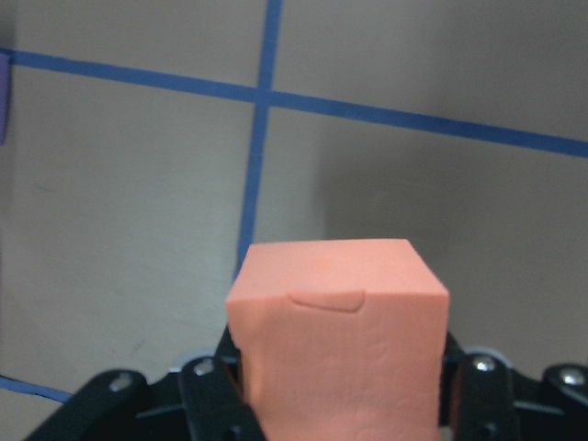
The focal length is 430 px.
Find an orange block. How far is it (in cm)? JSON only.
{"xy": [337, 322], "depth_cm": 10.8}
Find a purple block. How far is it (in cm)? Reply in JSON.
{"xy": [5, 60], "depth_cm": 28.2}
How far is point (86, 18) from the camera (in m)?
0.28
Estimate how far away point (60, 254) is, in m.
0.30
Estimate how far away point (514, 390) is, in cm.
10.0
